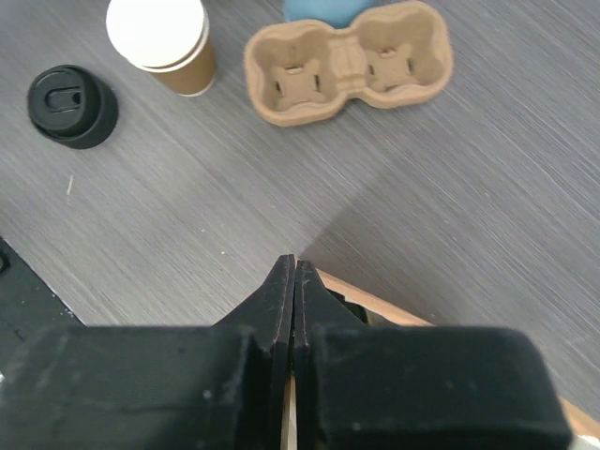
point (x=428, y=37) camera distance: 15 in
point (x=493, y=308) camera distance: 16 in
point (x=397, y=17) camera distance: 15 in
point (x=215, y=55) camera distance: 17 in
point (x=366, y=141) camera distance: 17 in
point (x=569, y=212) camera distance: 17 in
